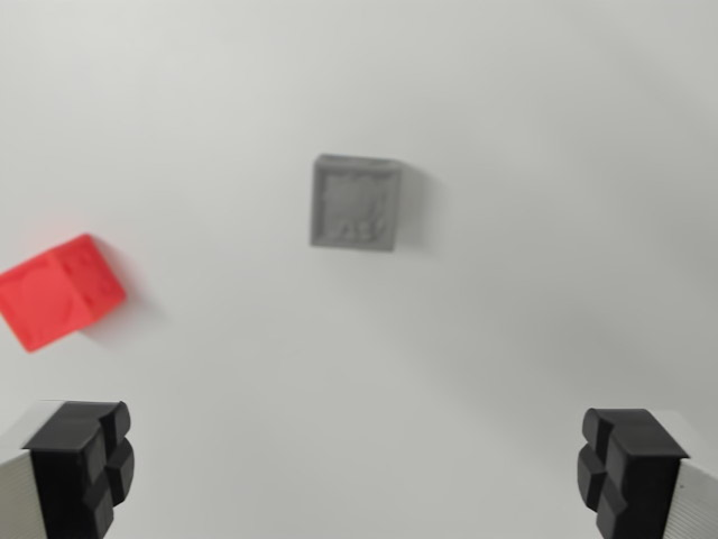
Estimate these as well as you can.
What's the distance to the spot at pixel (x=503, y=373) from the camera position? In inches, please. 17.3 inches
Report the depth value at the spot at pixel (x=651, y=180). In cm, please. 40.1 centimeters
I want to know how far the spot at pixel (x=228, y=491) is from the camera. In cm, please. 46.7 centimeters
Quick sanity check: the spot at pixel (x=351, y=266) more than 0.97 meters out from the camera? nope
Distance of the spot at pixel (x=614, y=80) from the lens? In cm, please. 38.3 centimeters
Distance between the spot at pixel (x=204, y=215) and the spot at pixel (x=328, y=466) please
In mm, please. 222 millimeters
